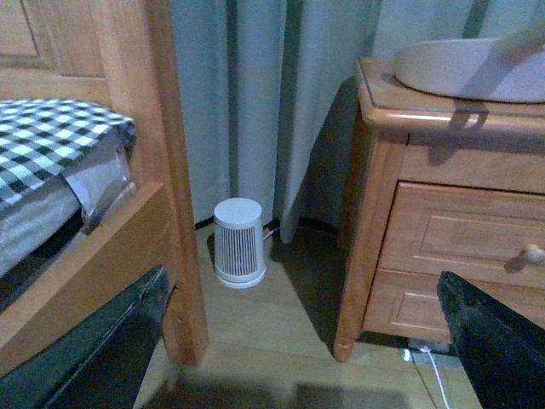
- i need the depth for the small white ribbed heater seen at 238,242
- 78.3 centimeters.
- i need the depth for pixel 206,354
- 66.9 centimeters.
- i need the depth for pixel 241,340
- 69.7 centimeters.
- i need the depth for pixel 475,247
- 46.3 centimeters.
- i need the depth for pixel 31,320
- 23.0 centimeters.
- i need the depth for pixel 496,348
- 7.8 centimeters.
